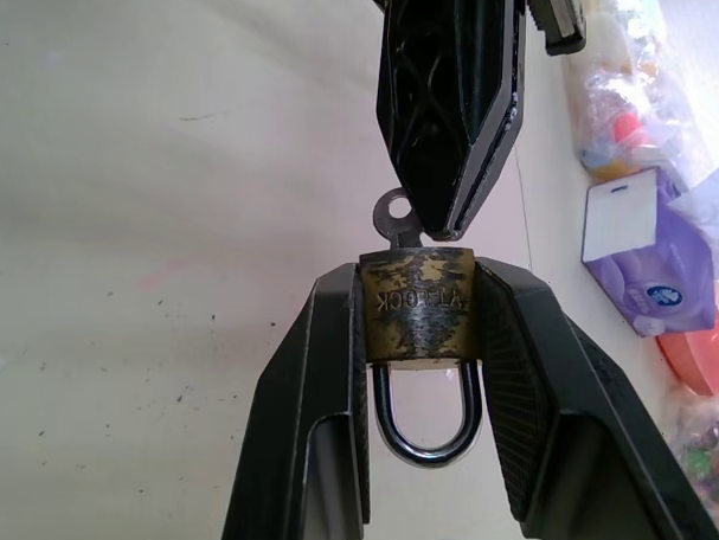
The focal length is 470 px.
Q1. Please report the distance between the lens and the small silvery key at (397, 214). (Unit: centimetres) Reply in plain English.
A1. Close to 10.9cm.

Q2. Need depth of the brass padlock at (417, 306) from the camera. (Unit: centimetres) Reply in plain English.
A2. About 8.9cm.

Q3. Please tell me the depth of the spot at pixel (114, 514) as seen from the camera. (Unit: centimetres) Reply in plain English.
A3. Depth: 12.7cm.

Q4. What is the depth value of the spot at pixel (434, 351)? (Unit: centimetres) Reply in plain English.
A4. The camera is 8.7cm from the spot at pixel (434, 351).

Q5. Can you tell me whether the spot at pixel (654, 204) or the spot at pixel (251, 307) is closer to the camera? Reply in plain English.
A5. It's the spot at pixel (251, 307).

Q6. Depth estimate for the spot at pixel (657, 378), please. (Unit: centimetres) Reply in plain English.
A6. I'd say 42.6cm.

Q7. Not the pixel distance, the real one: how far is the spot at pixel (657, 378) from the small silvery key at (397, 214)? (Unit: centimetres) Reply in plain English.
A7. 42.7cm or so.

